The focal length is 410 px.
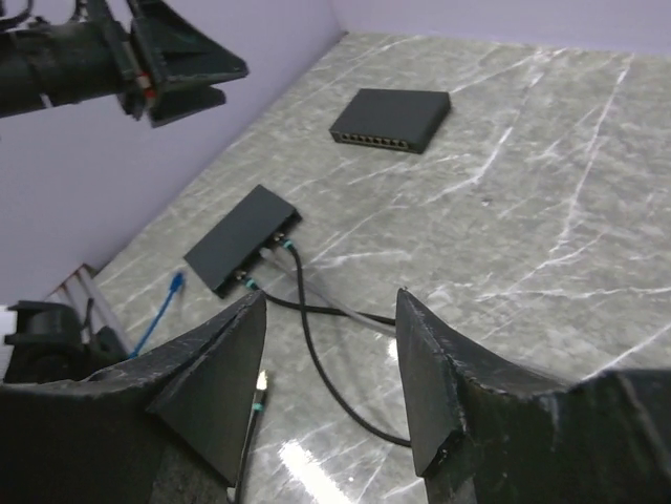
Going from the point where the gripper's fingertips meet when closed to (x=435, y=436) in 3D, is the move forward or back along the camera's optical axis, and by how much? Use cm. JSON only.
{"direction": "back", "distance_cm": 6.9}

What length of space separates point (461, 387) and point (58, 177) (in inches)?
30.68

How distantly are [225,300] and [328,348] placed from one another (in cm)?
17.9

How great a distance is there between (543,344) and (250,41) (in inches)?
28.76

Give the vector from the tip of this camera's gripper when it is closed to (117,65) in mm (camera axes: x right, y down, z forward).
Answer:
(-173, -164, 173)

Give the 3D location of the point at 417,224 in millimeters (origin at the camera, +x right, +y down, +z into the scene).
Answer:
(90, -31, 502)

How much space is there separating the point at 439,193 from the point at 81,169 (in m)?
0.58

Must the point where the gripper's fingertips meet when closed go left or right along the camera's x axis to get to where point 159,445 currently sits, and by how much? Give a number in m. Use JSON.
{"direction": "left", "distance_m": 0.024}

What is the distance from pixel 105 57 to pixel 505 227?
409mm

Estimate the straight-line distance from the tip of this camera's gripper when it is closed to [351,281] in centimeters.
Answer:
34.3

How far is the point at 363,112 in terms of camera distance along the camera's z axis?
0.63 m

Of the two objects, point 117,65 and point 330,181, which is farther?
point 330,181

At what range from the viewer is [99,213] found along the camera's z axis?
724 millimetres

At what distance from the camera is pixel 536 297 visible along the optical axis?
396 mm

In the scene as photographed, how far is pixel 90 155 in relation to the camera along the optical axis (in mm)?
679

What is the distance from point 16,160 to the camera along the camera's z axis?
2.025ft

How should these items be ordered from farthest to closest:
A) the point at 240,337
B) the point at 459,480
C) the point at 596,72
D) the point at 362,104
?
the point at 362,104, the point at 596,72, the point at 240,337, the point at 459,480

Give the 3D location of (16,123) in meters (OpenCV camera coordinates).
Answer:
(-0.480, -0.185, 0.599)

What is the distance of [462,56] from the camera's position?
66.2 cm

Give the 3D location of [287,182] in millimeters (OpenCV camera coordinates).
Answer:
(-87, -106, 649)

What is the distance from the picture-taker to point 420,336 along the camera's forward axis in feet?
0.33

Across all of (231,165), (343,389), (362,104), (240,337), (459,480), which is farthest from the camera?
(231,165)

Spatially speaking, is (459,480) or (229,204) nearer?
(459,480)

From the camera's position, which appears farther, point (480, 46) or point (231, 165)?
point (231, 165)

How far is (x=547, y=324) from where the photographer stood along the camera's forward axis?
1.237ft

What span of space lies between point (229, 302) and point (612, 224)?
0.46 meters

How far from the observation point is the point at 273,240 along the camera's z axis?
57.0 cm
